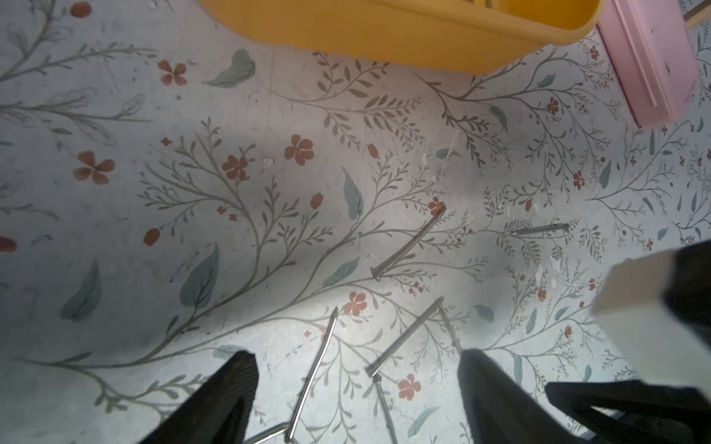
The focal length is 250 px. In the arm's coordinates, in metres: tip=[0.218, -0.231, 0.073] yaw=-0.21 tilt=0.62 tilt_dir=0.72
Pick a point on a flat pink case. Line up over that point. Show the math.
Flat pink case: pixel (647, 57)
Where the gripper would land: (316, 313)
Gap right in the image ≈ 0.323 m
Gap up in the image ≈ 0.204 m
Image right, in the arm's axes = (cos(yaw), sin(yaw)) = (cos(-0.21), sin(-0.21)) = (0.978, -0.208)
Image up, in the arm's axes = (-sin(yaw), cos(yaw)) = (0.208, 0.978)
Move = gap right × image right + gap up × image up = 0.323 × (0.978, -0.208) + 0.204 × (0.208, 0.978) = (0.358, 0.132) m
Target = tip + move = (0.218, -0.231) + (0.358, 0.132) = (0.576, -0.099) m
Distance to move = √(0.358² + 0.132²) = 0.382 m
Lined up already (within 0.02 m)? 0.382 ≥ 0.02, so no
